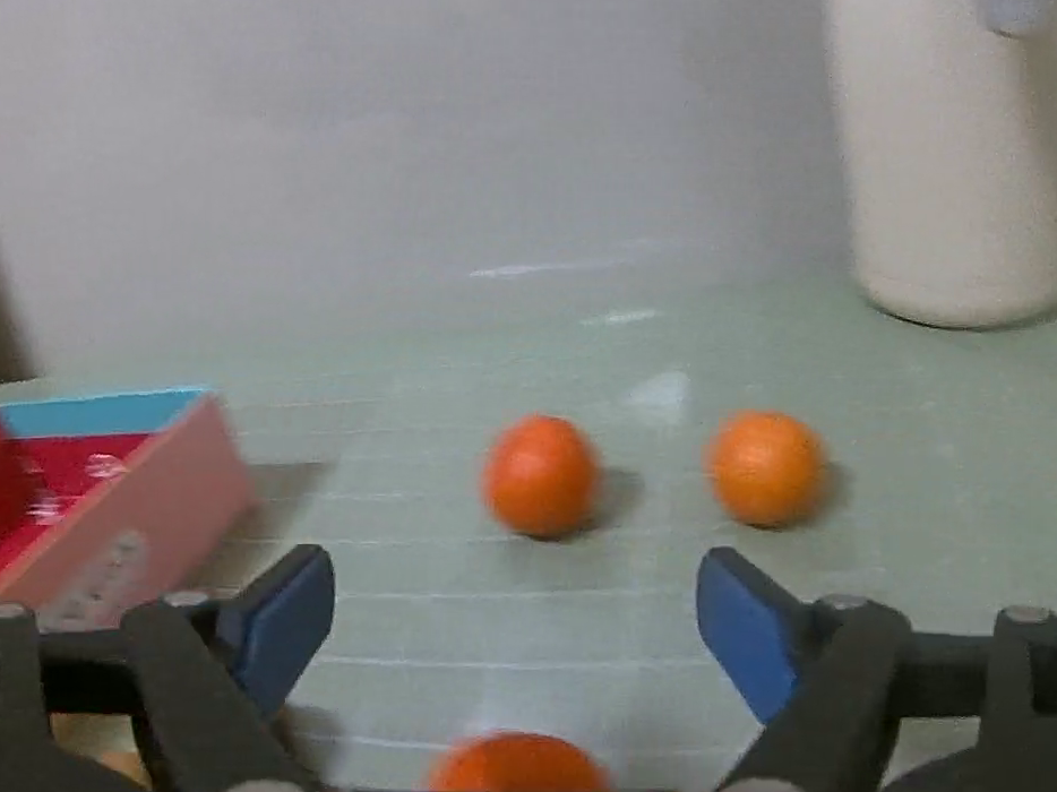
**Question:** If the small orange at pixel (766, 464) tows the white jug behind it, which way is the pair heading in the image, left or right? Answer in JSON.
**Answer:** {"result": "left"}

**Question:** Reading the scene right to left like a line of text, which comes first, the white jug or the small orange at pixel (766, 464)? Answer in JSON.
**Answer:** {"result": "the white jug"}

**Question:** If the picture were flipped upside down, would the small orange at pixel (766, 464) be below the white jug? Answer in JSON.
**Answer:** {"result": "no"}

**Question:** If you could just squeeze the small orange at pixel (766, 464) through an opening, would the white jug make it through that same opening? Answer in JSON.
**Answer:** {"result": "no"}

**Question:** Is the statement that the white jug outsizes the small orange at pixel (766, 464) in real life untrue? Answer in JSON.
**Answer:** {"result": "no"}

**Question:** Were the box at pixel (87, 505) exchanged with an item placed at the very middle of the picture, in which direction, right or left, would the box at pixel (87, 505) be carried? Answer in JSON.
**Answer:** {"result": "right"}

